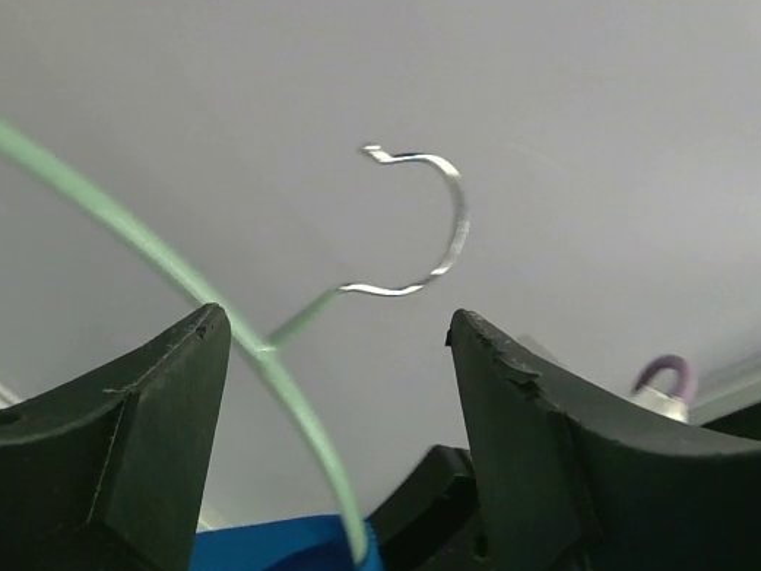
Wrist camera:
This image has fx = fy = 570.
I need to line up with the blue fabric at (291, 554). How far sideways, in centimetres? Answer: Left 2.0 centimetres
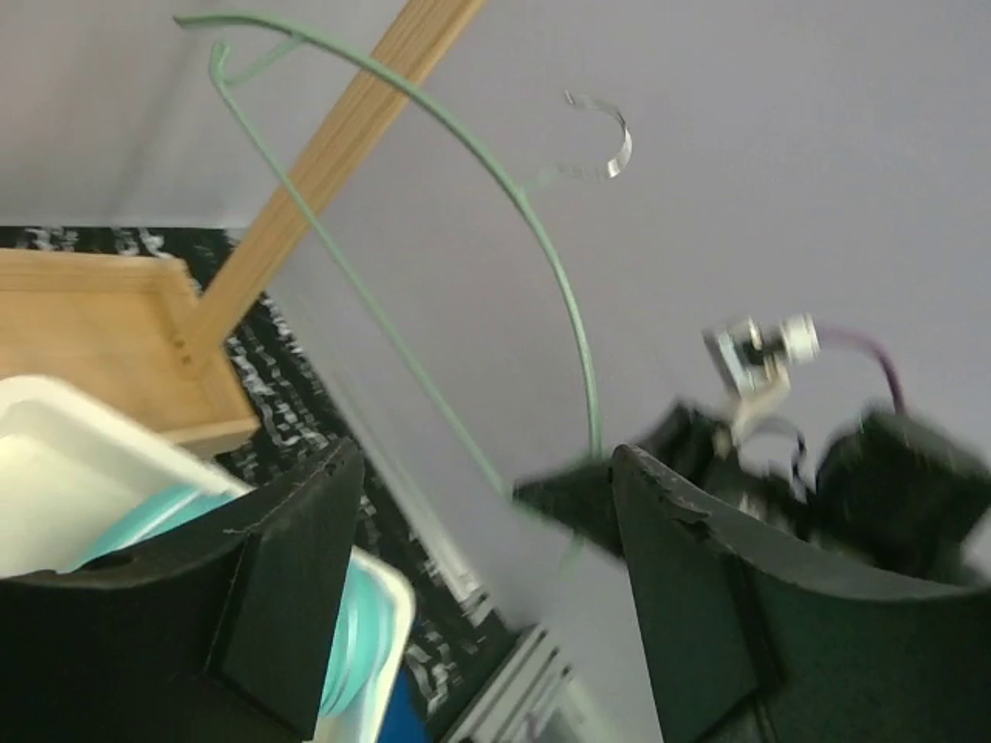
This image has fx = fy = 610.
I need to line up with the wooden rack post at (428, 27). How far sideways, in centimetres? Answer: Left 5.3 centimetres
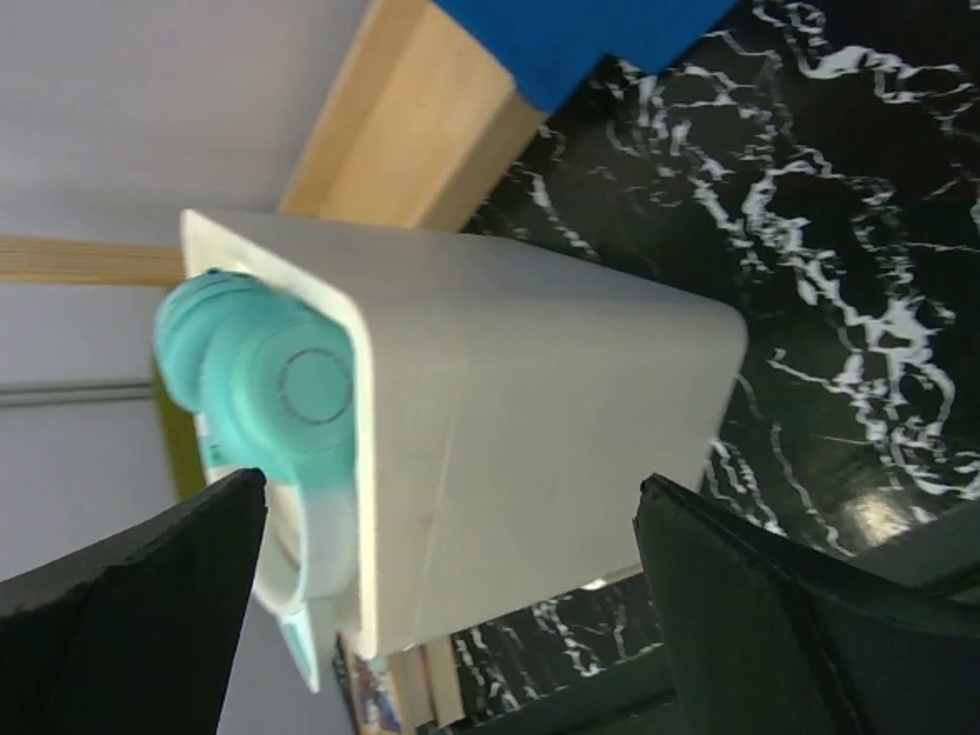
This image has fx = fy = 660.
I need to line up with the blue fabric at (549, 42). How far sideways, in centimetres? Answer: Right 7.2 centimetres
